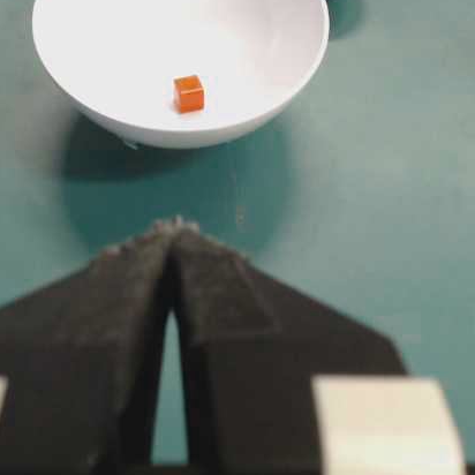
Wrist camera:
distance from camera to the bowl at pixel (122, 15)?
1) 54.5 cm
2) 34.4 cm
2

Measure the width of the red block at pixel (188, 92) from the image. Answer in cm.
1.3 cm.

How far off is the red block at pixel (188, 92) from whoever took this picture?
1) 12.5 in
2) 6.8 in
1

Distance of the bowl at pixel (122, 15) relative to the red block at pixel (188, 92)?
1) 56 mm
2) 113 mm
1

